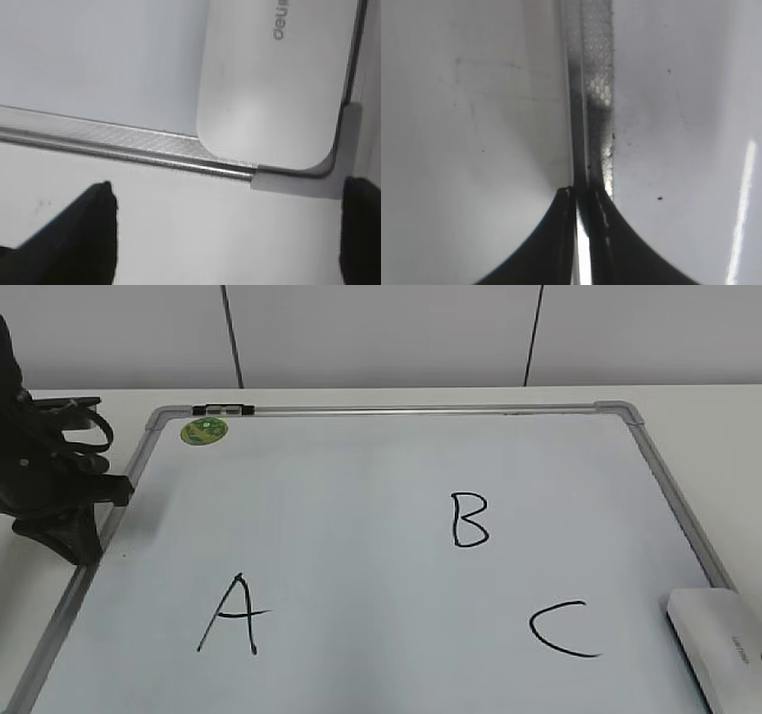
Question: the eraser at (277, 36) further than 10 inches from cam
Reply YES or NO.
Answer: NO

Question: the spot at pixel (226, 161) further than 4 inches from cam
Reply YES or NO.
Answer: YES

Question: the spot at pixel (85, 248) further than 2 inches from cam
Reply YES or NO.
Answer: YES

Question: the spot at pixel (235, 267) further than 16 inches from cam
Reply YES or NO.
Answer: NO

